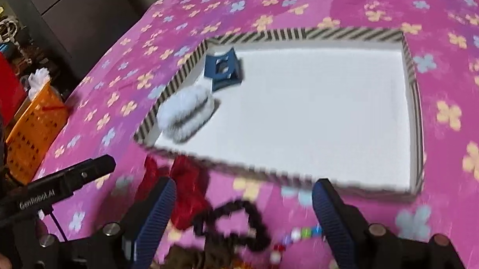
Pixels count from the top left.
To get the fluffy white hair clip over to the striped-rim tray at 414,101, would it have to go right or left in the image?
Answer: Right
Does the fluffy white hair clip have to move farther from or closer to the camera to get to the striped-rim tray at 414,101?
Answer: Closer
